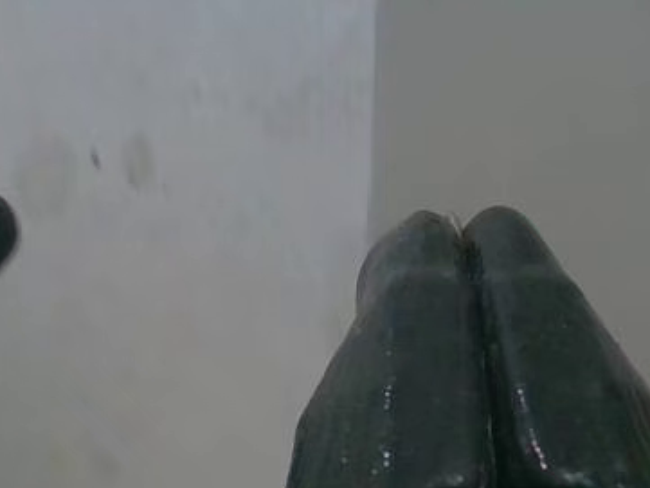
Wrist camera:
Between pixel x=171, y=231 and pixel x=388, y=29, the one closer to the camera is pixel x=388, y=29.
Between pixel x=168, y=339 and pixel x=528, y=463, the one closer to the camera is pixel x=528, y=463.
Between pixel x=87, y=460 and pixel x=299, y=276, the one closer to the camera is pixel x=299, y=276.
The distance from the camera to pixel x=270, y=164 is 0.252 m.
